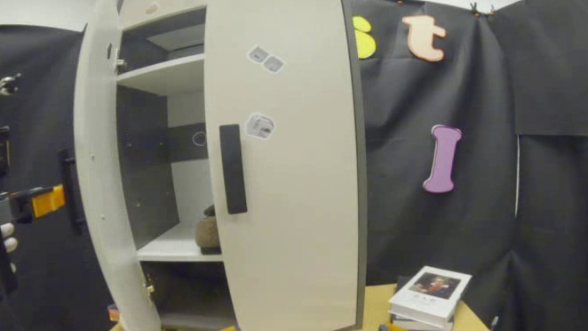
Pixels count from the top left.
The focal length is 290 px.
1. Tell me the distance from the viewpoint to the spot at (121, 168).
about 52.4 centimetres
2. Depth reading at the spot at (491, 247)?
about 94.2 centimetres
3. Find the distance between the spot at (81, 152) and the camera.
about 37.4 centimetres
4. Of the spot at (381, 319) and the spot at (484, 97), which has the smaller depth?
the spot at (381, 319)
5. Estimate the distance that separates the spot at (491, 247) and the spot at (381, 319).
about 66.0 centimetres
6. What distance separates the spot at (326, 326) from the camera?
about 49.6 centimetres
